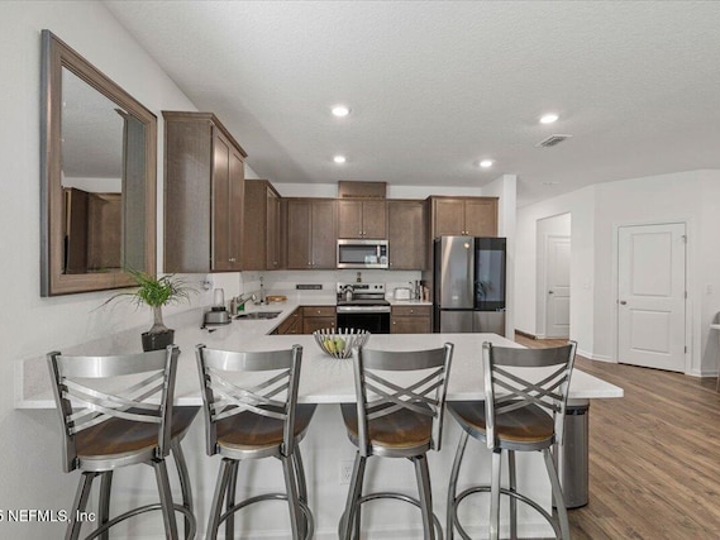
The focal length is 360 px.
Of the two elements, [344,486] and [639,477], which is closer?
[344,486]

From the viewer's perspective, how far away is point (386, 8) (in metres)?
1.70

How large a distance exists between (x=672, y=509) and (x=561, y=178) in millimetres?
3996

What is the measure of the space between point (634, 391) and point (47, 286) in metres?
5.19

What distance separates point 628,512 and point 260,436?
7.03ft

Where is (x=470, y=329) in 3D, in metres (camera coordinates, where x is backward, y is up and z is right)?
(-4.50, -0.75, 1.39)

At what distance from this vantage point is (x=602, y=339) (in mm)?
5240

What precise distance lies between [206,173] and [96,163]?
2.27 ft

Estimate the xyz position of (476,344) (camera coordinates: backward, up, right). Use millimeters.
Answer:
(-2276, -476, 743)

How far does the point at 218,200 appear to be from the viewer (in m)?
2.41

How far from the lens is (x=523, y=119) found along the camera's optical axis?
296 centimetres

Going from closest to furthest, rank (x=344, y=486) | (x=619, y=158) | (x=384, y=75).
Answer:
(x=344, y=486)
(x=384, y=75)
(x=619, y=158)

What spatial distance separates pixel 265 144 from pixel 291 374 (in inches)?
115

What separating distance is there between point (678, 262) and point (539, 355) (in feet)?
15.9

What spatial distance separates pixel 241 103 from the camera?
2681 millimetres

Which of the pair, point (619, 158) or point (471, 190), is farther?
point (471, 190)

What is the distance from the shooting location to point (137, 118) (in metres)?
1.99

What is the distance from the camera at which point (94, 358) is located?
115 cm

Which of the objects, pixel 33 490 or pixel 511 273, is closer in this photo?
pixel 33 490

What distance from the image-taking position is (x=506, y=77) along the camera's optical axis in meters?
2.31

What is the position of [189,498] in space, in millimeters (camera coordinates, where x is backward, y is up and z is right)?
(-1572, -1008, -753)

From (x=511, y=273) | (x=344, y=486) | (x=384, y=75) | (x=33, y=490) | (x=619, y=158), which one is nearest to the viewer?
(x=33, y=490)

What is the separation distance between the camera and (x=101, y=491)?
4.66 ft
